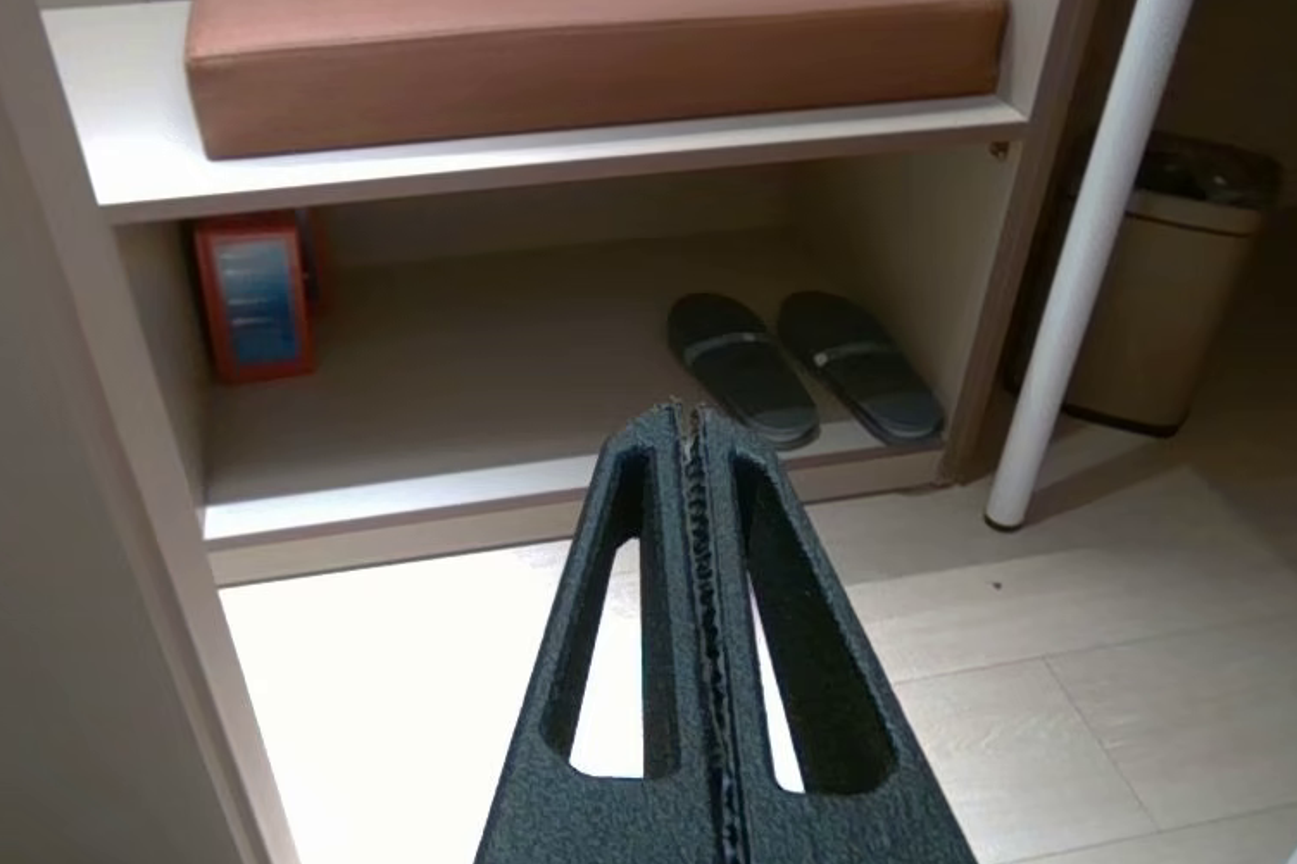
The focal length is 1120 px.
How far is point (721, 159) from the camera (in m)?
0.94
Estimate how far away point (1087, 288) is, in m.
1.01
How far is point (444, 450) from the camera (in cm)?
121.7
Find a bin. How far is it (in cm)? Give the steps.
Location: (1203, 195)
Edges: (1122, 429), (1221, 145)
Span in pixels = sqrt((1221 - 1122)^2 + (429 - 145)^2) = 301 px
Actual span: about 33.1 cm
Distance = focal length * actual span / span in pixels = 1120 * 33.1 / 301 = 123.2 cm
